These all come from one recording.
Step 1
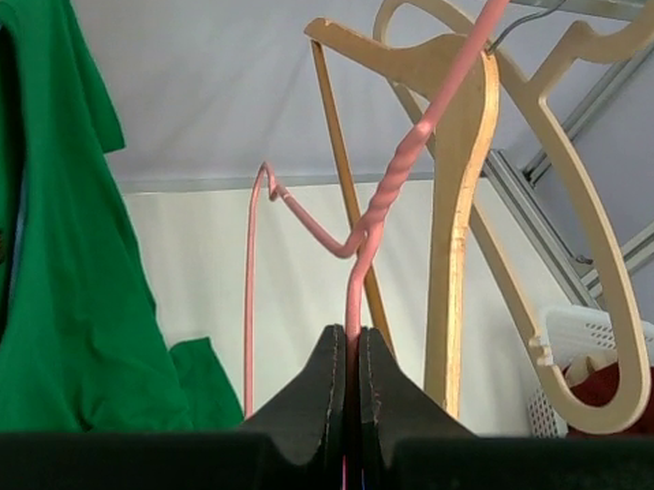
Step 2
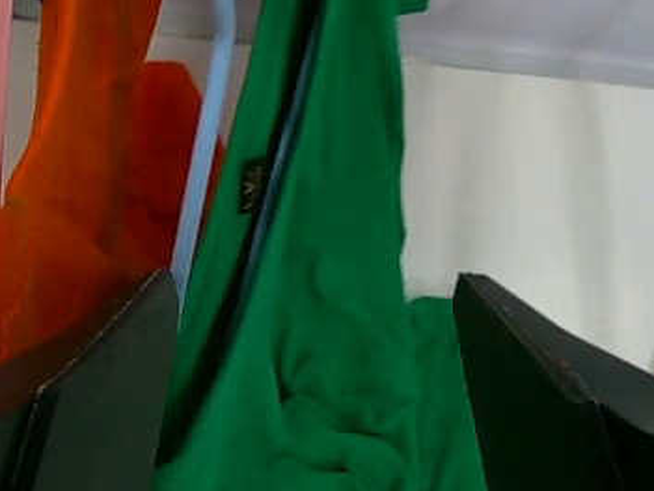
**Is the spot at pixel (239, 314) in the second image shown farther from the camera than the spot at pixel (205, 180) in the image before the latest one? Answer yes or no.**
no

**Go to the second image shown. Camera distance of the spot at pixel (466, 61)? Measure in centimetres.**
67.2

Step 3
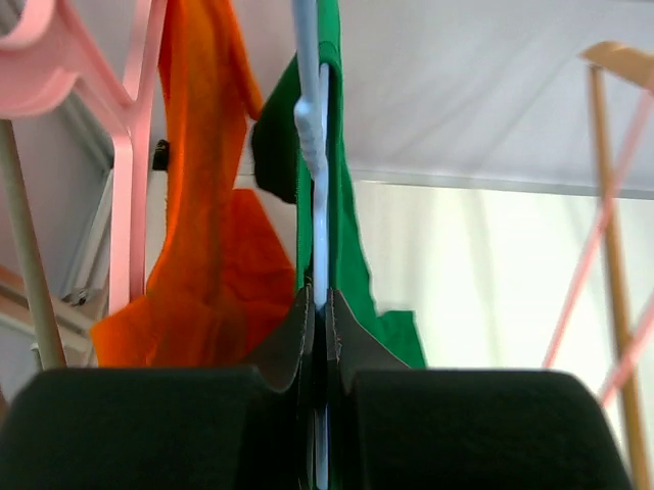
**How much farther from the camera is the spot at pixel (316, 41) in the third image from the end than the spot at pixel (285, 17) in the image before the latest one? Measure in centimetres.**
28.6

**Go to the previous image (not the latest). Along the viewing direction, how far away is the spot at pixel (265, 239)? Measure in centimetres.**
23.3

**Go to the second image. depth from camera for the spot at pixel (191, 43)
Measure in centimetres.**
65.0

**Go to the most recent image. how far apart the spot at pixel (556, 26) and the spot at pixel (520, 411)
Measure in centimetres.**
54.1

